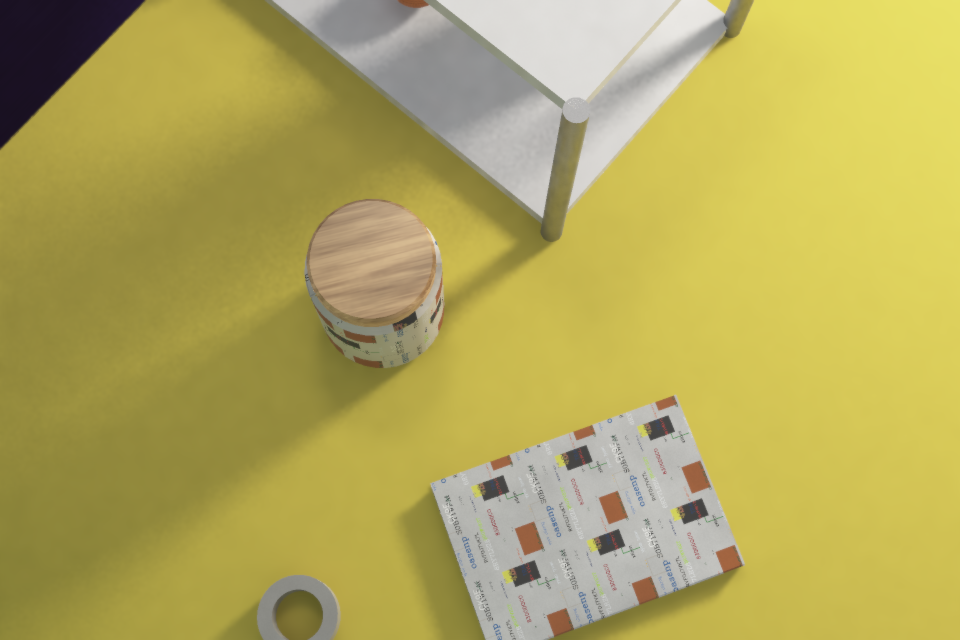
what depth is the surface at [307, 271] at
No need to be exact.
Around 79 centimetres
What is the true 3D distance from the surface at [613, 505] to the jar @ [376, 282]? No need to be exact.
Around 22 centimetres
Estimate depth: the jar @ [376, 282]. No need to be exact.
Around 77 centimetres
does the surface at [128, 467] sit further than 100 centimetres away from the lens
No
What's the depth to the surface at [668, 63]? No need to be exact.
Around 92 centimetres
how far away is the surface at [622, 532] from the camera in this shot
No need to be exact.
Around 84 centimetres
